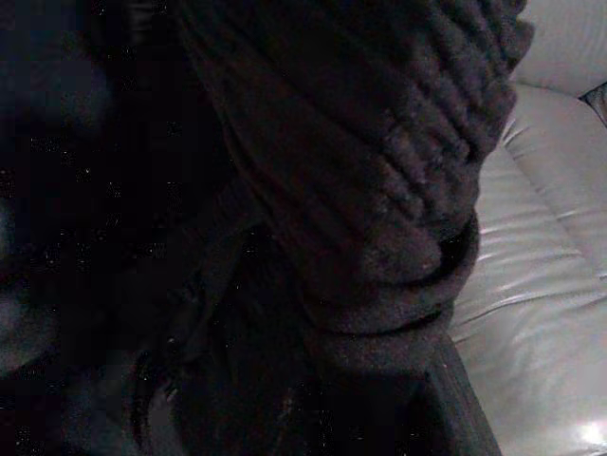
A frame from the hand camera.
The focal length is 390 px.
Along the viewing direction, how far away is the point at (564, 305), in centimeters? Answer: ~40 cm
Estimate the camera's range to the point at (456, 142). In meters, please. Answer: ~0.06 m
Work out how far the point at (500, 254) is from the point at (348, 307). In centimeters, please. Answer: ~42 cm
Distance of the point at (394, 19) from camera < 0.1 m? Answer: yep
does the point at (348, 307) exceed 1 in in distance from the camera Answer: yep
